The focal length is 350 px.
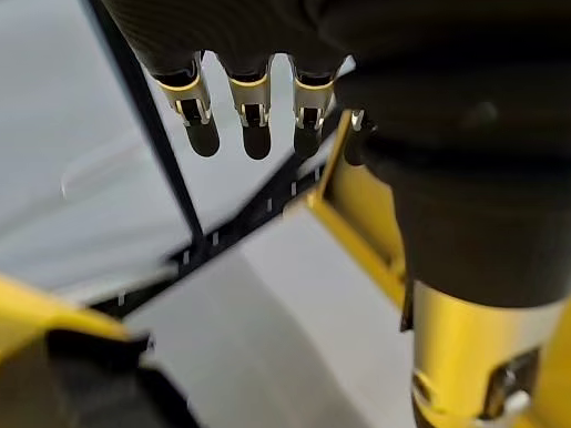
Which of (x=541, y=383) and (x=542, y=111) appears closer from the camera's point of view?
(x=542, y=111)

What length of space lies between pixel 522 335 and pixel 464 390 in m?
0.03

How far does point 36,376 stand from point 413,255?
21.8 centimetres

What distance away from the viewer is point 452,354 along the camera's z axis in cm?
8.9

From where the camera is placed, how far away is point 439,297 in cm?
7.8

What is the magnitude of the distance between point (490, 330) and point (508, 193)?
0.04 meters

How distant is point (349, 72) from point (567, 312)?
1.263 ft

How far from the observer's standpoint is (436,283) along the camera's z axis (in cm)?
7.5

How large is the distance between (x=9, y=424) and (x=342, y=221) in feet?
1.38

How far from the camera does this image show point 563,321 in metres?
0.34

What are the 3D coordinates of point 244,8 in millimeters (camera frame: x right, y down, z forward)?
(-8, -38, 69)

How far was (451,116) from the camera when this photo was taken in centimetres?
5.3

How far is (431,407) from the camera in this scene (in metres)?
0.11

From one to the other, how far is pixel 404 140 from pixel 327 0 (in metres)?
0.03

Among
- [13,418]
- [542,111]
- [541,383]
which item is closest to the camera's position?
[542,111]

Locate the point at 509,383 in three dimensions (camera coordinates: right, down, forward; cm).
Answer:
(6.0, 4.5, 9.2)

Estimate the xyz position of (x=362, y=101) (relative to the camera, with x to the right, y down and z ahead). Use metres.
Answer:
(0.013, -0.020, 0.064)

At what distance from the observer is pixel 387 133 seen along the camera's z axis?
0.207 feet

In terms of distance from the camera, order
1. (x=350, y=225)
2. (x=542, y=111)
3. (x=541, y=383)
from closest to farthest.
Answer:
(x=542, y=111), (x=541, y=383), (x=350, y=225)

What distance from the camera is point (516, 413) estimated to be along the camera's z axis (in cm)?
10.5

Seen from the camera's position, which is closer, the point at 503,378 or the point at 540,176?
the point at 540,176

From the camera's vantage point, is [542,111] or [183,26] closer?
[542,111]

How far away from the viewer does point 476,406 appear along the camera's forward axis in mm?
105
